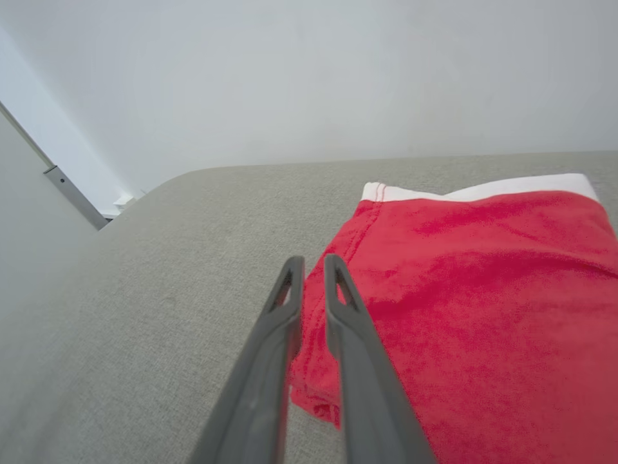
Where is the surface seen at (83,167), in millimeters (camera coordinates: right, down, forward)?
(-727, -206, 1052)

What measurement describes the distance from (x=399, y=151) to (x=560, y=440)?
504mm

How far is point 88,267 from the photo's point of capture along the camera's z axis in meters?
0.41

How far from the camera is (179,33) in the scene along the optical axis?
0.61 m

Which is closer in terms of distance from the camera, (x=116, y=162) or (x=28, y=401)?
(x=28, y=401)

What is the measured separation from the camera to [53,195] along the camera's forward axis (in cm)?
100.1

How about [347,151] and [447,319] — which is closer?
[447,319]

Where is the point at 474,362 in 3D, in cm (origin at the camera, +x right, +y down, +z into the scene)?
(6.9, 5.5, 12.4)

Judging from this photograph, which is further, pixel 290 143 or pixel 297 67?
pixel 290 143

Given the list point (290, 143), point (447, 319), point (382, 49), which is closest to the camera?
point (447, 319)

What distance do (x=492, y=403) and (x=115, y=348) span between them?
28.9cm

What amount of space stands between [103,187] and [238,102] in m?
0.73

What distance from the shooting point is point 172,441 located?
18.8 centimetres

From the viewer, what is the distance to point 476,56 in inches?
16.21

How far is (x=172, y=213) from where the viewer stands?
0.45 metres

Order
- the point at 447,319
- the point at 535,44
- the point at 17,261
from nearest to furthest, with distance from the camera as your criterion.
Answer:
the point at 447,319 → the point at 535,44 → the point at 17,261

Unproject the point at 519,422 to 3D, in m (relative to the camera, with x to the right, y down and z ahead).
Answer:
(0.076, 0.069, 0.103)

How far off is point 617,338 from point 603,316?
1.0 cm

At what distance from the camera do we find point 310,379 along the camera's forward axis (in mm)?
146

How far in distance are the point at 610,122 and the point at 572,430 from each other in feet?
1.49

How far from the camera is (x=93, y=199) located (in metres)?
1.09

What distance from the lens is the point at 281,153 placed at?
2.238 ft

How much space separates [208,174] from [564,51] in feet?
1.70
